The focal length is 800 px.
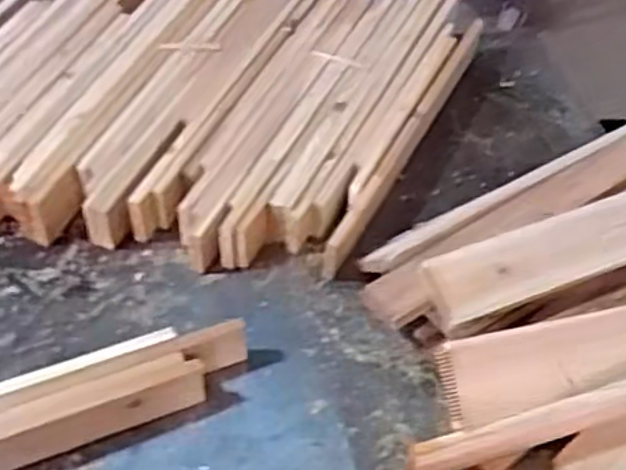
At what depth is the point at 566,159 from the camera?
100.1 cm

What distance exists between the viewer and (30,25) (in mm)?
1088

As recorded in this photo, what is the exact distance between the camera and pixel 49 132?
97.2 centimetres

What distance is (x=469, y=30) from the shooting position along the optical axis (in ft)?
3.765

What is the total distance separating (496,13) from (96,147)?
4.842 ft

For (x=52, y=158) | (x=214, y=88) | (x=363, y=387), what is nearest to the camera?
(x=363, y=387)

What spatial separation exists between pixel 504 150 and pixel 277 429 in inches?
19.38

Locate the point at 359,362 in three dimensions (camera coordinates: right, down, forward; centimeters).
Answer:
(5.0, 13.6, 85.1)

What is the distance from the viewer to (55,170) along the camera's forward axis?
0.923 meters

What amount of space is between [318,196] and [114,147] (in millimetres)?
251

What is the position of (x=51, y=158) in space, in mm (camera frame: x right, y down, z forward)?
(-297, -87, 947)

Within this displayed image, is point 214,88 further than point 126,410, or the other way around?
point 214,88

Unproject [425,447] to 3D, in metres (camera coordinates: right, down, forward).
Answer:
(0.101, 0.191, 0.706)

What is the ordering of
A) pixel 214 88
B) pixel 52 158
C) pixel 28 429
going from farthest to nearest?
pixel 214 88 > pixel 52 158 > pixel 28 429

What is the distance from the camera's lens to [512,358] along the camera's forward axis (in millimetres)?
748

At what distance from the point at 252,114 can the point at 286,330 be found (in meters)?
0.301

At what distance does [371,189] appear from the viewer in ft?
3.070

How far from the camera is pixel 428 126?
3.500ft

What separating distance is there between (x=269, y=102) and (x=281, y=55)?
0.283ft

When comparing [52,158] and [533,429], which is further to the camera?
[52,158]

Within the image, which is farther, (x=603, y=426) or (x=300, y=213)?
(x=300, y=213)

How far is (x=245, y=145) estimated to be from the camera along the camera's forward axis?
979 mm

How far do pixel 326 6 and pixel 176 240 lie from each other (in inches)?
16.64
